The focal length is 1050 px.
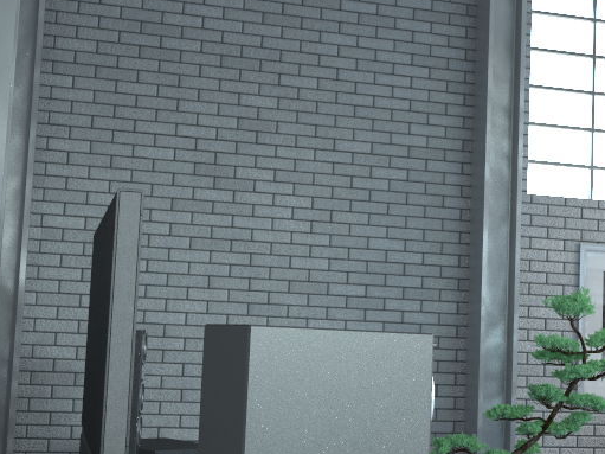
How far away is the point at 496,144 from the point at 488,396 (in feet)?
4.95

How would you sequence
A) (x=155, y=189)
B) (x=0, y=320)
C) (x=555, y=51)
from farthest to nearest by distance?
(x=555, y=51) > (x=155, y=189) > (x=0, y=320)

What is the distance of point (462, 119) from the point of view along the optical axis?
6.50 meters

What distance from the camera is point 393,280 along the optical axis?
630 cm

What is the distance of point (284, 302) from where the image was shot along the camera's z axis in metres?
6.13

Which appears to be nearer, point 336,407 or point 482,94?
point 336,407

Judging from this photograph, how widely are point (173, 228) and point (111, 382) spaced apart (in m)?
3.26

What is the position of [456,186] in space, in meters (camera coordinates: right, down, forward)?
(0.95, -0.25, 6.45)

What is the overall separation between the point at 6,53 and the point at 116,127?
3.18 meters

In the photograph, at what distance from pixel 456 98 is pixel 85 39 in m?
2.26

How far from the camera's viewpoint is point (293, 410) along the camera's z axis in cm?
119

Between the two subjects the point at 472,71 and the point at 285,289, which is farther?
the point at 472,71

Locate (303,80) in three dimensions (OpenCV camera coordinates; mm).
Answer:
(9, -877, 6283)

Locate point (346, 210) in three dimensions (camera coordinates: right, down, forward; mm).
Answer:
(263, -99, 6271)

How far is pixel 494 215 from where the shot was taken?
6262mm

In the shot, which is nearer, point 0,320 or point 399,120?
point 0,320

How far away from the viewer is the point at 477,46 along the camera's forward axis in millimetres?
6430

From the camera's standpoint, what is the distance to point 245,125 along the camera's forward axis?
6173mm

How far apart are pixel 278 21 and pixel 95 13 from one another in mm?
1067

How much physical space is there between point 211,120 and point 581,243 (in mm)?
2456

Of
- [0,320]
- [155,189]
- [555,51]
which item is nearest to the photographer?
[0,320]

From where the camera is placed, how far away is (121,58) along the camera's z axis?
604cm

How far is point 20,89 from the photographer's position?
223 inches
